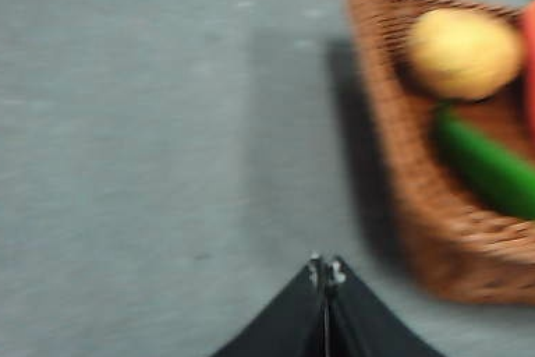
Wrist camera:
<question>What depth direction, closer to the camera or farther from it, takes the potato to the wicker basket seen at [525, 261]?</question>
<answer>closer</answer>
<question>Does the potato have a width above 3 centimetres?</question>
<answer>Yep.</answer>
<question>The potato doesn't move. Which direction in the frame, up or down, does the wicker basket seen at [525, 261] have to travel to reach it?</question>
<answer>up</answer>
